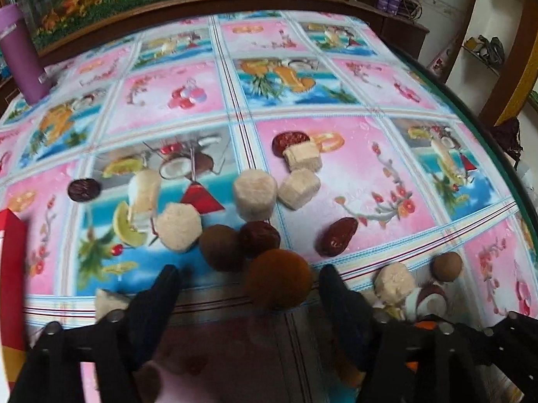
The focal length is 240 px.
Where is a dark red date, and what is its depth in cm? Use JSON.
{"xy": [259, 237], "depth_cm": 11.7}
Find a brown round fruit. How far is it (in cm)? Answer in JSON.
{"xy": [220, 247], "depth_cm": 12.0}
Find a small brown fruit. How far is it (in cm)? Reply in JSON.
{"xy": [447, 267], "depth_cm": 11.2}
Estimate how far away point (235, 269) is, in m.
0.126
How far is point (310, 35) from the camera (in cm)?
32.6
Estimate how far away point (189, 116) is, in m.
0.202
